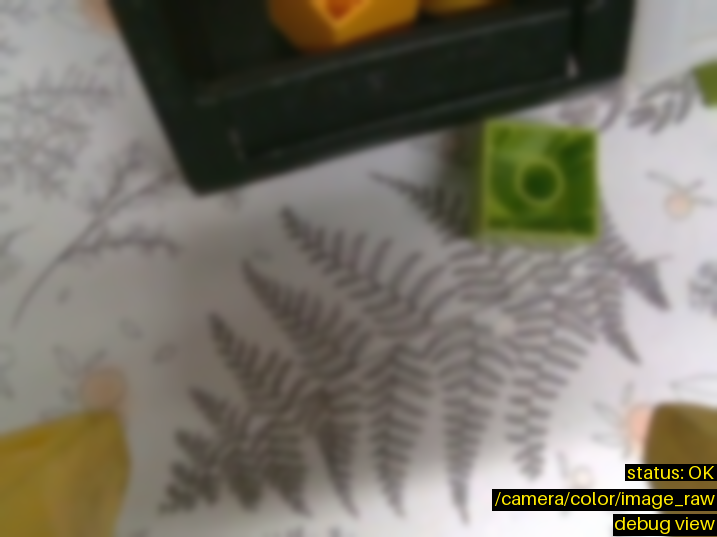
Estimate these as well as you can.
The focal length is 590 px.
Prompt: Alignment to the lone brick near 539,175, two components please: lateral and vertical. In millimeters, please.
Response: 44mm to the right, then 10mm up

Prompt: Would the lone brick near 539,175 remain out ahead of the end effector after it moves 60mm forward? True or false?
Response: True

